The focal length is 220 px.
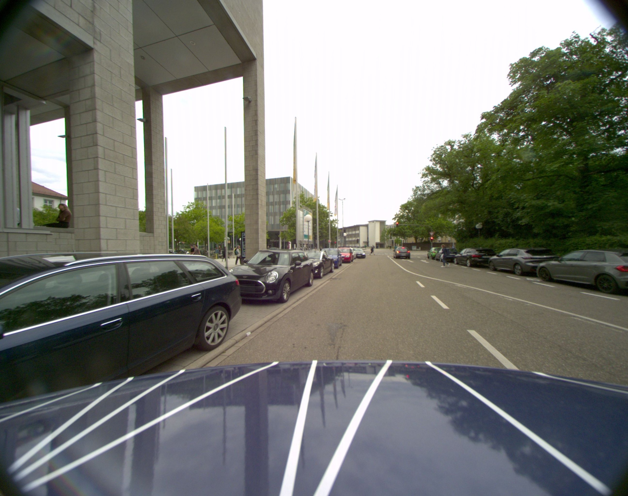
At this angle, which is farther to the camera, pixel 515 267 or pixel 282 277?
pixel 515 267

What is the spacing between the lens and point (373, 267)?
17.9m

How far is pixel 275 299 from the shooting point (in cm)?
560

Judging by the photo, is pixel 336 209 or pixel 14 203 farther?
pixel 336 209

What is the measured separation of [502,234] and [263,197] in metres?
26.6

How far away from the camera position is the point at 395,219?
73.5 m

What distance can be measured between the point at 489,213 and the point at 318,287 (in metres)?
22.0

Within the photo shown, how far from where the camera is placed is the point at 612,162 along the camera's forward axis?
39.0ft

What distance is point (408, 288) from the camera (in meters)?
8.83

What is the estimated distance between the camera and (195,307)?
2.98m

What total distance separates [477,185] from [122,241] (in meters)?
31.5

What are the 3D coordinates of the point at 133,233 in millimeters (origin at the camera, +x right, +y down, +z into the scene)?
(-3527, -324, 4282)

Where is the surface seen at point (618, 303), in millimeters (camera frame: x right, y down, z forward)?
(8854, 1534, 6435)

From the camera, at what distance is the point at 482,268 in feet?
53.6

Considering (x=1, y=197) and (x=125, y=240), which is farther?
(x=1, y=197)

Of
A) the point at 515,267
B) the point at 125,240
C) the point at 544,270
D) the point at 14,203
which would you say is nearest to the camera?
the point at 125,240

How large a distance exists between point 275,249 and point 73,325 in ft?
198

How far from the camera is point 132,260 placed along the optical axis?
4284 millimetres

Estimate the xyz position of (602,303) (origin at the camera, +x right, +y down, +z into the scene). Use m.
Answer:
(8.22, 1.52, 6.31)

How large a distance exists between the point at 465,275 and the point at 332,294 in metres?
9.19

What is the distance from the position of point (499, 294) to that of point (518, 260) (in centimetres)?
587

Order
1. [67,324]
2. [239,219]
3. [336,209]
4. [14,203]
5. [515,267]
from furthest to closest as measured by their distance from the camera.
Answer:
[239,219] > [336,209] > [515,267] > [14,203] > [67,324]

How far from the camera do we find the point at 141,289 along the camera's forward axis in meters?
3.01
